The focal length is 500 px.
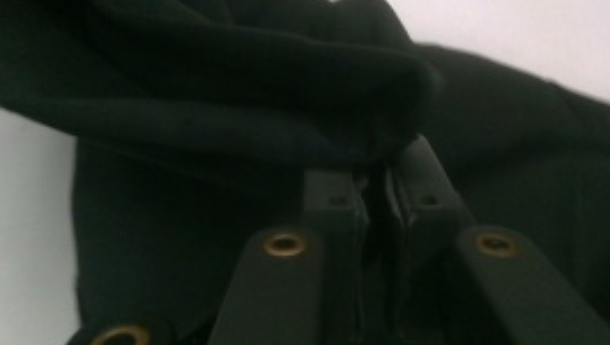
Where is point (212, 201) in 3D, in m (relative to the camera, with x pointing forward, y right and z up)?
(0.150, -0.027, -0.008)

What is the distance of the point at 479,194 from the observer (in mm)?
196

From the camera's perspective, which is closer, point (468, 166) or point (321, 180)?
point (321, 180)

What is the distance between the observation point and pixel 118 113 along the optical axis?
10.7cm

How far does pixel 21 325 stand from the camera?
0.137m

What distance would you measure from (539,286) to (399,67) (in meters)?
0.054

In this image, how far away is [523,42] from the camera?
26.7cm

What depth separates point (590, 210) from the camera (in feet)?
0.704

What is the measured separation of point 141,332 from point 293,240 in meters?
0.024

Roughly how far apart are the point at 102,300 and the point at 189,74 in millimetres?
62

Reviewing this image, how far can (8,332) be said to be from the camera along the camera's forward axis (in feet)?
0.445

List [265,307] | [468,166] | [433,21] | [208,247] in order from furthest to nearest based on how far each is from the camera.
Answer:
[433,21] → [468,166] → [208,247] → [265,307]

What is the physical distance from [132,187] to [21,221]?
0.114 ft

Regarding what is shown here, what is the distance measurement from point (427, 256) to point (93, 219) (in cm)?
9.6

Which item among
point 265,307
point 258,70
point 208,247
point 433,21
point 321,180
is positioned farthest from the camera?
point 433,21

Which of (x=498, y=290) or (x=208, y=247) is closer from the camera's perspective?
(x=498, y=290)

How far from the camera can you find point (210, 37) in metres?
0.115

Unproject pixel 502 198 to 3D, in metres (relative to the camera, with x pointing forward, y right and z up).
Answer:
(0.199, 0.079, -0.010)

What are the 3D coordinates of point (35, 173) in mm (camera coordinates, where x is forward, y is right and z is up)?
(151, -81, 0)

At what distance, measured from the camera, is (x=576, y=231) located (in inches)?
8.23

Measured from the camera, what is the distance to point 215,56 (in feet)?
0.390

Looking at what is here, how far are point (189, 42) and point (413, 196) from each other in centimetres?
6.8
